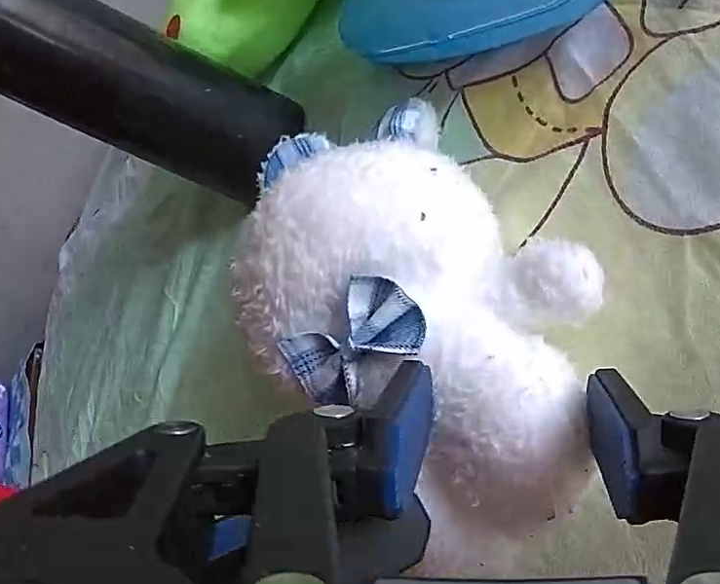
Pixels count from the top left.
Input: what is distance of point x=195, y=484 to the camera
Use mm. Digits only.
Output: 86
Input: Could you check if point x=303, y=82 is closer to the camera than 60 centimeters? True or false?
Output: true
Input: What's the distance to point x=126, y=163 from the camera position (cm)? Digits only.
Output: 59.6
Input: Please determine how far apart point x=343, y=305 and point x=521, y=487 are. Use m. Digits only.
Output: 0.053
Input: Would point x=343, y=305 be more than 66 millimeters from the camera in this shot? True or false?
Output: true
